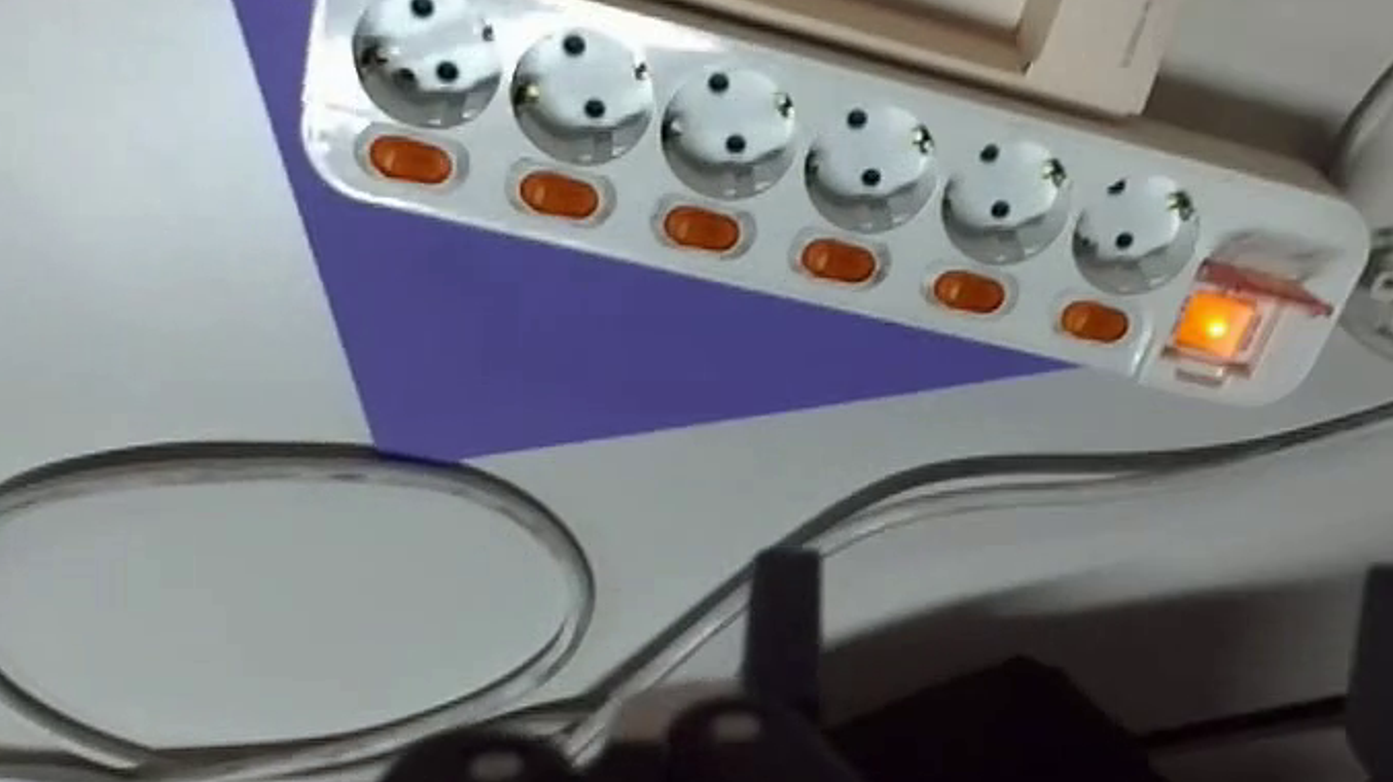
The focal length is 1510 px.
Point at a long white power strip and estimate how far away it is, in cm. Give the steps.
Position in the image: (686, 147)
Edge pixels: (309, 47), (1337, 312)
Apparent size = √((1337 − 309)² + (312 − 47)²) = 1062 px
Real size ≈ 30.4 cm
Depth = focal length × real size ÷ apparent size = 1510 × 30.4 ÷ 1062 = 43.2 cm
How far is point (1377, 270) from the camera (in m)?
0.512
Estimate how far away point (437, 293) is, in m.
0.483
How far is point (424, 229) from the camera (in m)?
0.471
